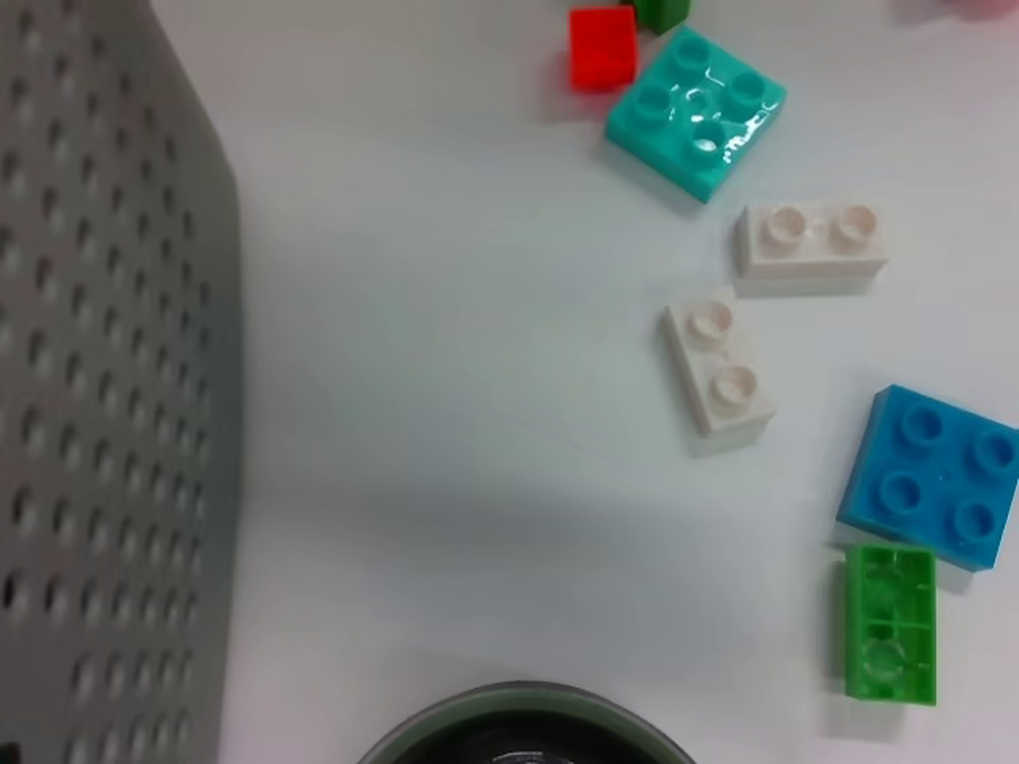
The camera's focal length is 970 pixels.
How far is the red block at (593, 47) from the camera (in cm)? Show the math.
Actual size: about 1.6 cm
Opposite edges: (570, 47), (636, 47)
Size in the image = 636 - 570 = 66 px
Depth = focal length * actual size / size in the image = 970 * 1.6 / 66 = 23.5 cm
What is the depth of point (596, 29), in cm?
23.7
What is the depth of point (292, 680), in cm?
21.6
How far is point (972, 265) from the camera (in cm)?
23.2
